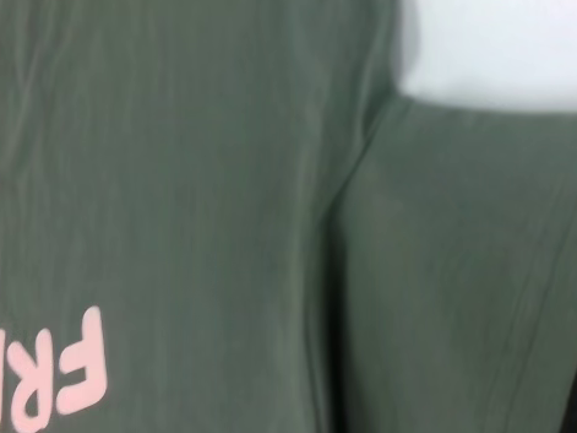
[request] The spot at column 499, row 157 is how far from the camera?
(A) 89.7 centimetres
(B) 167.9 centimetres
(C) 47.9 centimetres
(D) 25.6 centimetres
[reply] D
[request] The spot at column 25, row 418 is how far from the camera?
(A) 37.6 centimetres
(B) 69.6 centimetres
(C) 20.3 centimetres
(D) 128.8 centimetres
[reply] A
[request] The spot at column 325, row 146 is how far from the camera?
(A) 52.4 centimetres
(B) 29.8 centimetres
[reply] B
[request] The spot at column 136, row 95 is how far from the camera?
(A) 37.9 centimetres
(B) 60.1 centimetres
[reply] A
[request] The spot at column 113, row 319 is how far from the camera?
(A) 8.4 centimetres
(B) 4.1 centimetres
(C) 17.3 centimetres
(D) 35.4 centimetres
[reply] D
